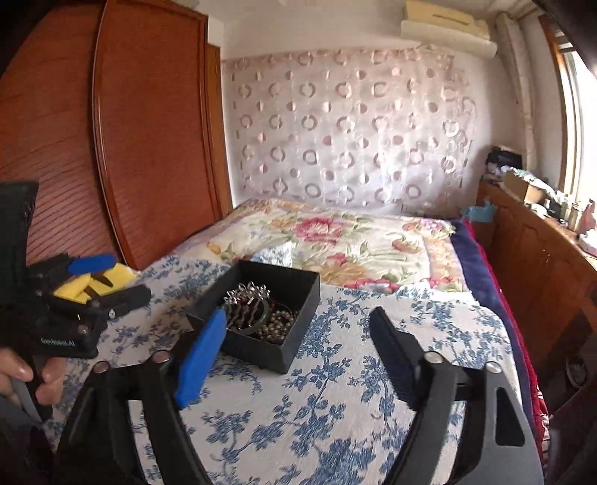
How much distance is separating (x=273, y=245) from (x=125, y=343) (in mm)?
857

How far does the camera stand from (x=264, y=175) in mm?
2229

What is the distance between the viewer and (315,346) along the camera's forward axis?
10.42 inches

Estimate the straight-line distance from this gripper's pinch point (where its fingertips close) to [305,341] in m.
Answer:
0.16

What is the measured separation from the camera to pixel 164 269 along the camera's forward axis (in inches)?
17.10

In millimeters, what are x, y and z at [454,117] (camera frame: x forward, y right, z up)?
(1360, 1334, 1138)

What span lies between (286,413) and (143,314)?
0.933 ft

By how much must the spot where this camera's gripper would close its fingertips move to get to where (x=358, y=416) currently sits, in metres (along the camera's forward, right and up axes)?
(0.051, 0.059, -0.127)

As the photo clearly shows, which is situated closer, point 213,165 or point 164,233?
point 164,233

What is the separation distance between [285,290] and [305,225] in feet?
3.20

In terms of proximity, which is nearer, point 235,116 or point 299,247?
point 299,247

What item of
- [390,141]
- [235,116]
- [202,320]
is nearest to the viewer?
[202,320]

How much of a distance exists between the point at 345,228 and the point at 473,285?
2.365 ft

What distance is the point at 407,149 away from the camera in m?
1.68

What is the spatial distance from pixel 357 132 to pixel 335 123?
213 millimetres

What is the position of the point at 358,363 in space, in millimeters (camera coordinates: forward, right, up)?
(237, 70, -130)

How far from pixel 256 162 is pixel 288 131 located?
45.6 cm

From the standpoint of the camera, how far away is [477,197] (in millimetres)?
1596

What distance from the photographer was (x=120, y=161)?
27.35 inches

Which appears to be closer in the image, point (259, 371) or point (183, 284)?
point (259, 371)

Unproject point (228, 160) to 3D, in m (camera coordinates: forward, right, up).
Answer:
(2.251, -0.734, 0.974)

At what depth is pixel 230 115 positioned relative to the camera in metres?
1.99

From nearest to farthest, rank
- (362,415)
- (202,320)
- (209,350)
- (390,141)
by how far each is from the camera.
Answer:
(209,350), (362,415), (202,320), (390,141)

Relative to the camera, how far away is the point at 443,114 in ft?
4.55

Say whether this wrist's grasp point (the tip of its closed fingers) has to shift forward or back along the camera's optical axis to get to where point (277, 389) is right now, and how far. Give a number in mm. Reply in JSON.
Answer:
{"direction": "forward", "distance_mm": 86}

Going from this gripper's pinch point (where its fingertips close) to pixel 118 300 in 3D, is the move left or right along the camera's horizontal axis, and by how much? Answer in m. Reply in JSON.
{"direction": "left", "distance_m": 0.123}

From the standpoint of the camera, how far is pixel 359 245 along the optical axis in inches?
41.89
